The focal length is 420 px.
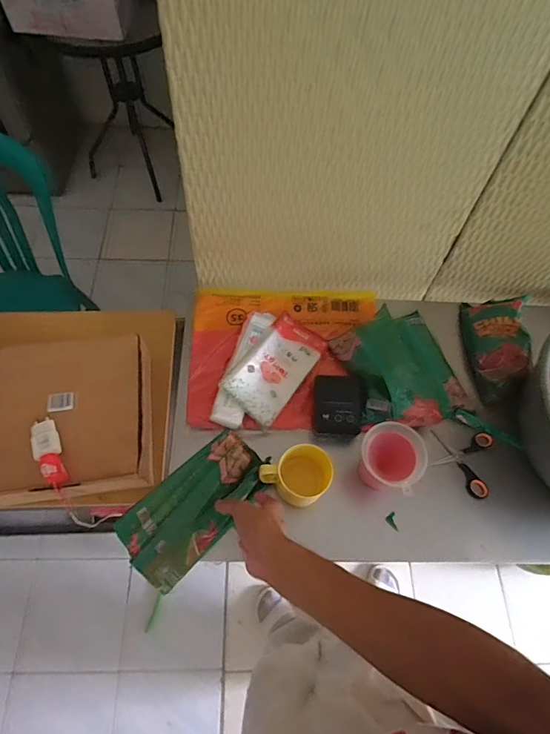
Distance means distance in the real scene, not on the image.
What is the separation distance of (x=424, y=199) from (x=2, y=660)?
1.674 m

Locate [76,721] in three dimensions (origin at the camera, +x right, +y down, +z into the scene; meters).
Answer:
(-0.575, 1.028, 1.231)

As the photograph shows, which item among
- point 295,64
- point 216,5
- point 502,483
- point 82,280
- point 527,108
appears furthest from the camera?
point 82,280

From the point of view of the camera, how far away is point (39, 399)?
0.717 meters

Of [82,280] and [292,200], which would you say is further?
[82,280]

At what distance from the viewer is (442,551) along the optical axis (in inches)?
27.19

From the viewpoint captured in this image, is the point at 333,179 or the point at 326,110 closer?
the point at 326,110

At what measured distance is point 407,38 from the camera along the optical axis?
53.5 centimetres

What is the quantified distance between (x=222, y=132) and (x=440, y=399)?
57.1 centimetres

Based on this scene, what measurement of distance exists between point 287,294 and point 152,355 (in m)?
0.304

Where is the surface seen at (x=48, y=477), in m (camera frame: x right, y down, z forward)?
(-0.340, 0.165, 0.638)

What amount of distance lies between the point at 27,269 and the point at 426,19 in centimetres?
124.6

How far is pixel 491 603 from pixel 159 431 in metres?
1.345

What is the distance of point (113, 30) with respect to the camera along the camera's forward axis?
1489 mm

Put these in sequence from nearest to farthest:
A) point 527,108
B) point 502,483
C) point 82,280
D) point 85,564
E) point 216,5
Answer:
1. point 216,5
2. point 527,108
3. point 502,483
4. point 85,564
5. point 82,280

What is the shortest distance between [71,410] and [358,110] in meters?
0.648

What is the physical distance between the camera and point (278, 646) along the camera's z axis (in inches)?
45.07

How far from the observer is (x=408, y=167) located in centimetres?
68.8

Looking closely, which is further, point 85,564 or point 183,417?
point 85,564

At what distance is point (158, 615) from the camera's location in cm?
132.9

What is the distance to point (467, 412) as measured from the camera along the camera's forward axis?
783 millimetres

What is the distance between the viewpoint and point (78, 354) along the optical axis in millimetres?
744

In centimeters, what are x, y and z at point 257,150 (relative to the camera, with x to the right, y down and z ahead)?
(-2.7, -33.5, 65.6)
